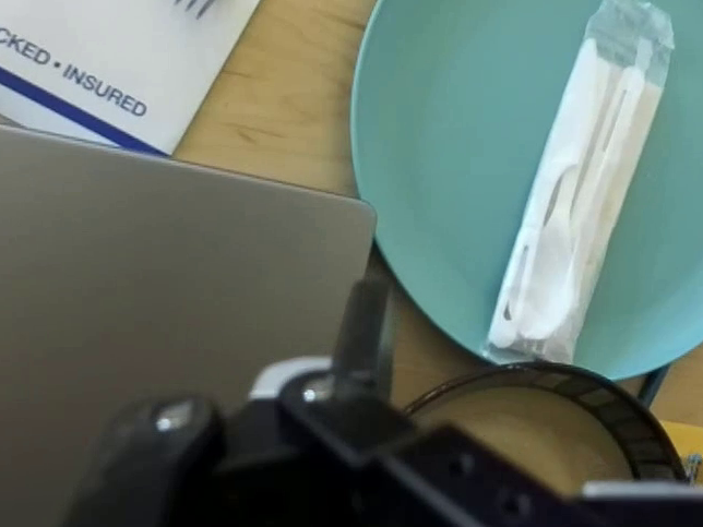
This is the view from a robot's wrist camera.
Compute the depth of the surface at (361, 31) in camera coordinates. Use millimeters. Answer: 387 millimeters
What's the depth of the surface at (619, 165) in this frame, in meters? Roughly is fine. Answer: 0.42 meters
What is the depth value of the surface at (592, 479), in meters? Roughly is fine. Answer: 0.42 meters
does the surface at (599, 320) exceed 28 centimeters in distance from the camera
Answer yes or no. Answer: Yes
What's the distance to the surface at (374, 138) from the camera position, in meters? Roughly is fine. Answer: 0.39 meters
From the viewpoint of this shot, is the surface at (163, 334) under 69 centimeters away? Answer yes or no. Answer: Yes
